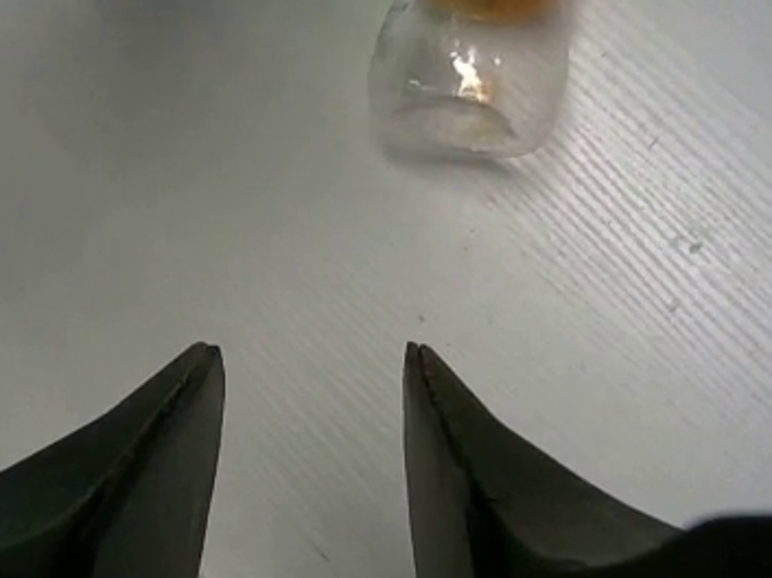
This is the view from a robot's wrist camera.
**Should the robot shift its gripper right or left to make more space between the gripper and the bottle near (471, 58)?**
Left.

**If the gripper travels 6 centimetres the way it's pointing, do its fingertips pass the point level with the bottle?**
No.

